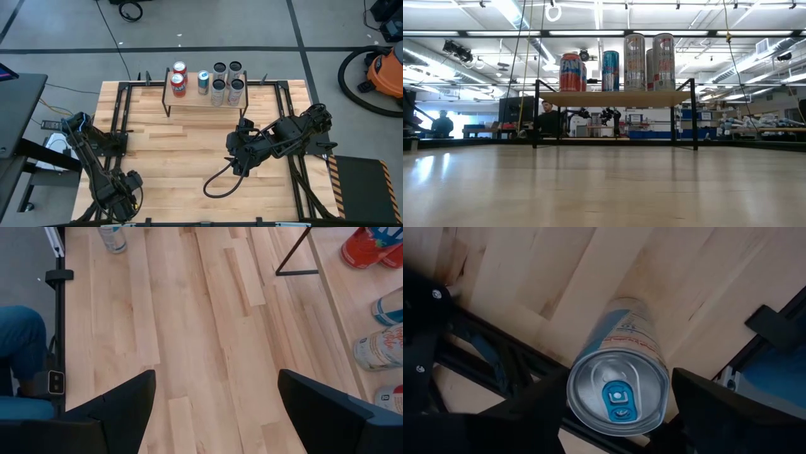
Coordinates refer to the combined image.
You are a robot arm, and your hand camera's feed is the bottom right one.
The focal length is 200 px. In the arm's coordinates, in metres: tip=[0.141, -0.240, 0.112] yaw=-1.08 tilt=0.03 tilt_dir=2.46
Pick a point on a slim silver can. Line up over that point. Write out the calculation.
Slim silver can: pixel (618, 382)
Where the gripper would land: (624, 378)
Offset right in the picture ≈ -0.004 m
Offset up in the picture ≈ 0.005 m
Picture right, in the arm's axes = (cos(yaw), sin(yaw)) = (cos(-1.08), sin(-1.08)) = (0.471, -0.882)
Picture up, in the arm's axes = (-sin(yaw), cos(yaw)) = (0.882, 0.471)
Move = offset right × picture right + offset up × picture up = -0.004 × (0.471, -0.882) + 0.005 × (0.882, 0.471) = (0.003, 0.006) m
Target = tip + move = (0.141, -0.240) + (0.003, 0.006) = (0.144, -0.234) m
Distance to move = √(0.003² + 0.006²) = 0.007 m
Lined up already (within 0.02 m)? 0.007 < 0.02, so yes
